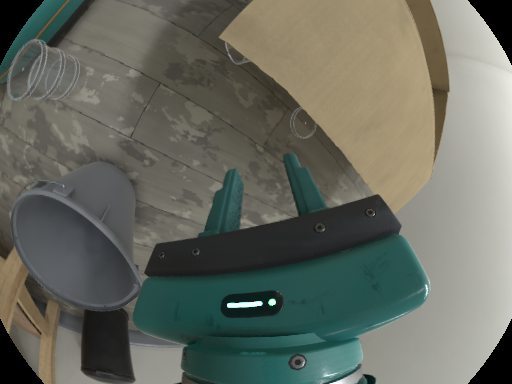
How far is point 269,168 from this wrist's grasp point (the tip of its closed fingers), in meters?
0.405

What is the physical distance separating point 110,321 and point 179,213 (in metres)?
0.631

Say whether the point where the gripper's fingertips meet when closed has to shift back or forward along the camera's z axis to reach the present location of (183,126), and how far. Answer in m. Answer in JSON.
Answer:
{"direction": "forward", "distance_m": 0.232}

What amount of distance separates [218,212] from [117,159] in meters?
0.412

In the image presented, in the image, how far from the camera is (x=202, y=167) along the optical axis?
45.3 centimetres

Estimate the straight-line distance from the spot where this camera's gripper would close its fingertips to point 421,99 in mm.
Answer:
331

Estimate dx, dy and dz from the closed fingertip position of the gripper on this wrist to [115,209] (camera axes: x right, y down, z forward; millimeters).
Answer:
(-244, 49, 72)

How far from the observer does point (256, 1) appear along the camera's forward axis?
0.272ft

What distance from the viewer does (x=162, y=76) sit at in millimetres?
303

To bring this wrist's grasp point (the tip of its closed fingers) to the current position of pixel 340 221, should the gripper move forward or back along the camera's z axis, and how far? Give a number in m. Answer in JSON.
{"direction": "back", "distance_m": 0.095}

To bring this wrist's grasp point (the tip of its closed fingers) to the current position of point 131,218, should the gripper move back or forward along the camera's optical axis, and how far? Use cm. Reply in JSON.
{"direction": "forward", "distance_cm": 14.2}

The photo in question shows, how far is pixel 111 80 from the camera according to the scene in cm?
24.3

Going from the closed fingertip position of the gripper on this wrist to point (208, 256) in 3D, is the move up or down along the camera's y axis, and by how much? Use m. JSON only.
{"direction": "down", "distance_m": 0.044}

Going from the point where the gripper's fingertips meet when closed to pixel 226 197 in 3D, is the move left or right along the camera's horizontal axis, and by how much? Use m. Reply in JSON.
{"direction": "left", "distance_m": 0.026}

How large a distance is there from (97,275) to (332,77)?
1.878 feet

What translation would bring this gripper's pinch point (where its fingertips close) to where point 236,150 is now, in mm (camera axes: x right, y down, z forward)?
(-61, -98, 324)

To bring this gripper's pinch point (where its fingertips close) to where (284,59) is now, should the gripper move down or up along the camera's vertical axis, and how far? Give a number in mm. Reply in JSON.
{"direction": "up", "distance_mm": 109}

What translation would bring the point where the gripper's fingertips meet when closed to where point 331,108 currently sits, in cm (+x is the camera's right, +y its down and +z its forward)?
(8.5, -8.2, 2.6)

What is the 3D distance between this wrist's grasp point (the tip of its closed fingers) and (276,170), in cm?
42.3

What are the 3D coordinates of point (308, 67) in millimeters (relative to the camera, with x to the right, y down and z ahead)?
(54, -127, 138)
